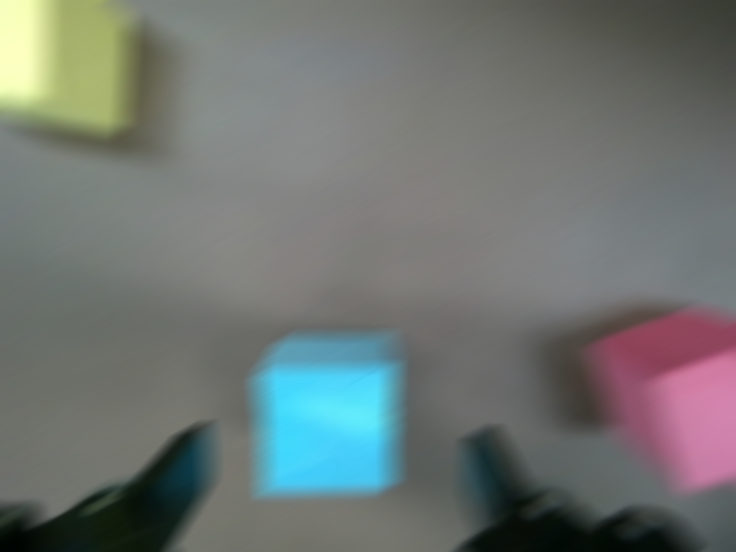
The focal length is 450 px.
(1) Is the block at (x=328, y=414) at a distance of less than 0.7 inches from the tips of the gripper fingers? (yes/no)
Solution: No
